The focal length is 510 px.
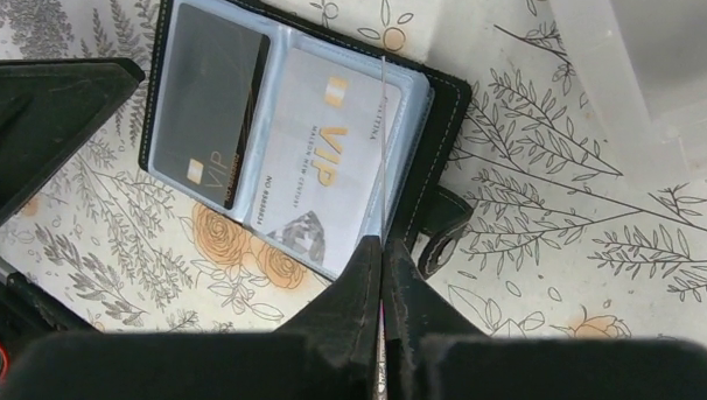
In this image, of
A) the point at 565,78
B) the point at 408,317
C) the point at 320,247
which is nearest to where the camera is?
the point at 408,317

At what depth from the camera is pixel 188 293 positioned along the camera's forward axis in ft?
0.947

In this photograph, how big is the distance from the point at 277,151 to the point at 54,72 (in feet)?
0.289

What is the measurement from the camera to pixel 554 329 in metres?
0.189

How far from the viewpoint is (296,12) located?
217 millimetres

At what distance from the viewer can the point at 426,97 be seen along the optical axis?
0.188m

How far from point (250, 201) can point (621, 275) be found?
0.525 feet

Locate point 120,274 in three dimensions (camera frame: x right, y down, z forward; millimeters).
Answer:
(-141, 45, 316)

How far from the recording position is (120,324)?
1.068 ft

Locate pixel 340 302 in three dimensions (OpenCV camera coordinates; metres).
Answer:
(-0.002, 0.019, 0.095)

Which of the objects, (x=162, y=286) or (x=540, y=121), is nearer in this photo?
(x=540, y=121)

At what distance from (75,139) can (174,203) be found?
8.2cm

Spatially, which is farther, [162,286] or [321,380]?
[162,286]

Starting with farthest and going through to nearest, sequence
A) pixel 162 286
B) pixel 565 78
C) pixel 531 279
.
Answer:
1. pixel 162 286
2. pixel 531 279
3. pixel 565 78

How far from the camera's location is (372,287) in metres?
0.103

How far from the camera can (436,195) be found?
19.9 centimetres

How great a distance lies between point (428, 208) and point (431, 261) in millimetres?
21

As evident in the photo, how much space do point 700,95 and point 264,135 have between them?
16.7 centimetres

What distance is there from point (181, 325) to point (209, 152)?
11.2 cm

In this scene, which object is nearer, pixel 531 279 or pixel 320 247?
pixel 531 279

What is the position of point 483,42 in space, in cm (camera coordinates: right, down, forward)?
(4.8, -5.8, 18.1)

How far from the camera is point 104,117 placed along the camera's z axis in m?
0.205

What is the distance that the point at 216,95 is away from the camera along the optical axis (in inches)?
9.29
